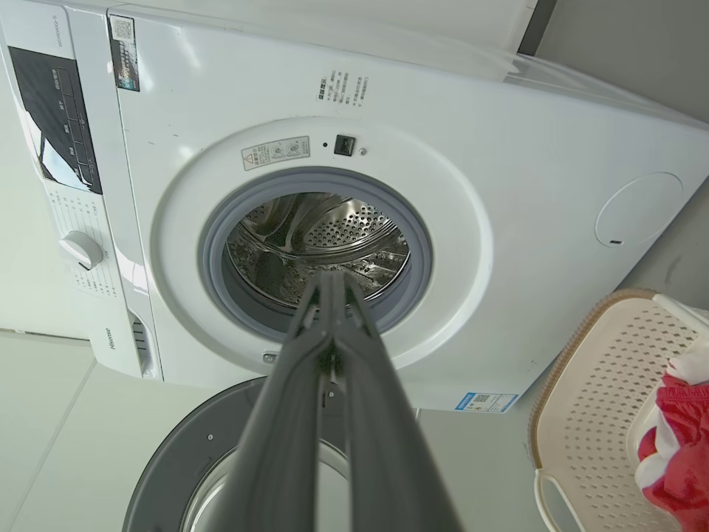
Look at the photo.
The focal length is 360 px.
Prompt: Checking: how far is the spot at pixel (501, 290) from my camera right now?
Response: Its depth is about 568mm.

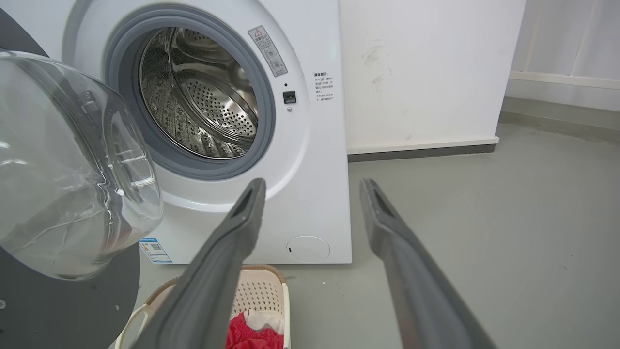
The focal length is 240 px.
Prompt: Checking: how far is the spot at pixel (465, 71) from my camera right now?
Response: Its depth is about 912mm.

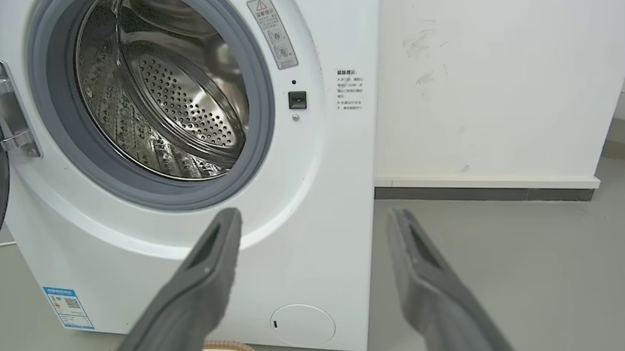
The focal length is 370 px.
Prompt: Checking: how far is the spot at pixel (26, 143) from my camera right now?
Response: Its depth is about 545mm.

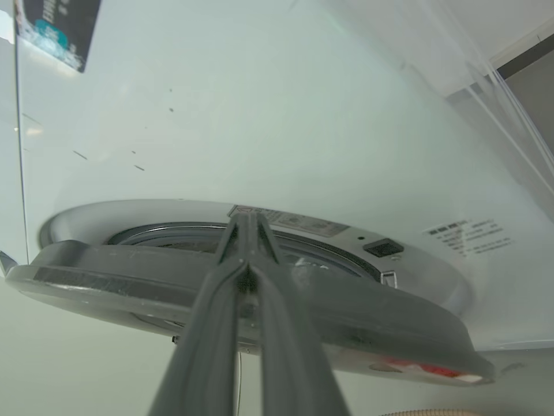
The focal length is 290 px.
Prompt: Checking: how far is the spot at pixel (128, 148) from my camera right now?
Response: Its depth is about 135mm.

